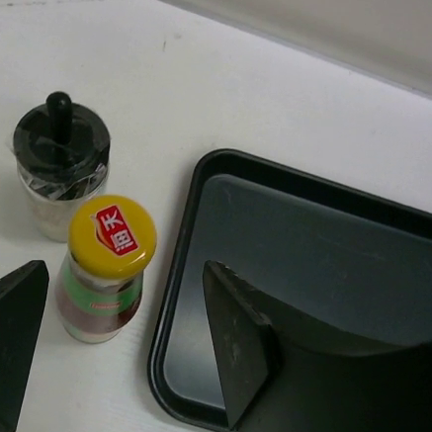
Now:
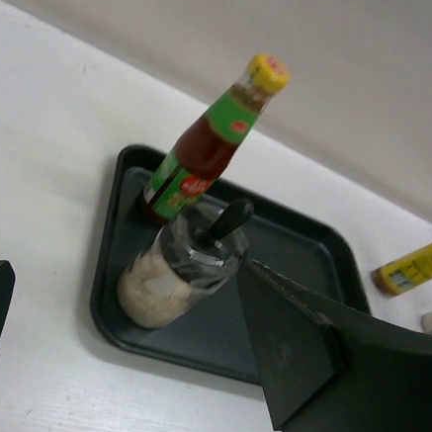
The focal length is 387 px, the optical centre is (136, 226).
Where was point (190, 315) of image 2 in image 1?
hidden
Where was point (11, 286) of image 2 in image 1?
on the gripper
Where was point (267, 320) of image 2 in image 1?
on the gripper
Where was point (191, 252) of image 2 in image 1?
hidden
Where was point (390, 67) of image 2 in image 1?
out of view
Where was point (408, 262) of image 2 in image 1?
out of view
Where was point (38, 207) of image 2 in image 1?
hidden
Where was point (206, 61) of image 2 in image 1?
[326, 3]
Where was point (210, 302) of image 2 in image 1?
hidden
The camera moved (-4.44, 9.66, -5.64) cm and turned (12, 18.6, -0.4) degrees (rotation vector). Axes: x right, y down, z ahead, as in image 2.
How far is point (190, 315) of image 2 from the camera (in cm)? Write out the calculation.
Match in image 1: hidden, so can't triangulate
Depth by eye ≈ 36.7 cm
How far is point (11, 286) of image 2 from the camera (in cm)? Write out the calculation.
Match in image 1: it moves with the camera, so can't triangulate
Depth by eye ≈ 15.2 cm
